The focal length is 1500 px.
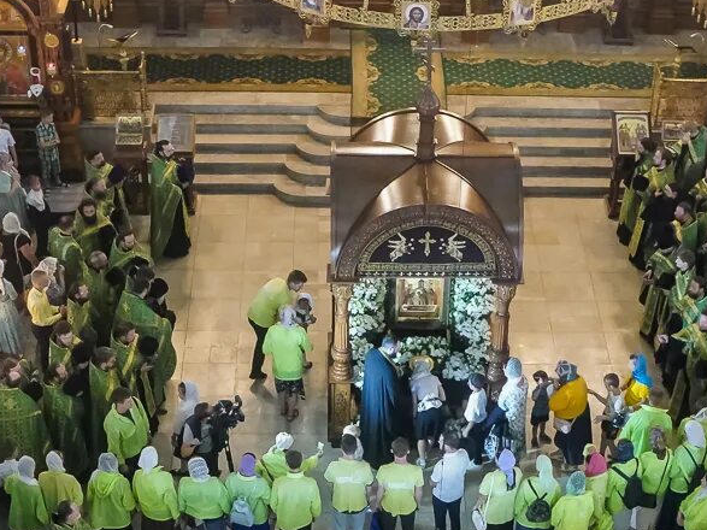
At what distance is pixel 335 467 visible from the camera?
1403 centimetres

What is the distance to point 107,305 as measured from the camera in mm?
16319

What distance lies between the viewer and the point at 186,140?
20364mm

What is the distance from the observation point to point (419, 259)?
1530 centimetres

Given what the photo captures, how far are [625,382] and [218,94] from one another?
8.63 metres

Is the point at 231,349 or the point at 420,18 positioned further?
the point at 231,349

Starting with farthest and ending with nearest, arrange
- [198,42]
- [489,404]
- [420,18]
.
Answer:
[198,42] > [489,404] > [420,18]

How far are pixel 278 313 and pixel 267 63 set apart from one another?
7589mm

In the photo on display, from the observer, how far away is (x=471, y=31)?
23.7 m

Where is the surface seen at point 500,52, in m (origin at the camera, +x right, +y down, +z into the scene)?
(2.27, -3.25, 23.37)

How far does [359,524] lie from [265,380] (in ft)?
10.3

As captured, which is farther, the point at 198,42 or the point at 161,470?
the point at 198,42

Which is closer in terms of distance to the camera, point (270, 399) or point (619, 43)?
point (270, 399)

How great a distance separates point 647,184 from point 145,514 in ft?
26.9

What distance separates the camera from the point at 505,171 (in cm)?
1550

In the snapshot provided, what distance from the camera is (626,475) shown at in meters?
14.0

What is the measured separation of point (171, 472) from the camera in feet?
49.7

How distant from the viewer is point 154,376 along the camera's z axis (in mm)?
15927

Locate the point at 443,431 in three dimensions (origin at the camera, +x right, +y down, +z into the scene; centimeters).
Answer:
(94, 174, 1551)

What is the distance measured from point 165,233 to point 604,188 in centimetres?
631

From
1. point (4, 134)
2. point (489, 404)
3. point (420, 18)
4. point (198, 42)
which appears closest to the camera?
point (420, 18)

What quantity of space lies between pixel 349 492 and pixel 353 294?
291 centimetres

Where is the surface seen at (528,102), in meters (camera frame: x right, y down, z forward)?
(2.56, -2.36, 22.16)
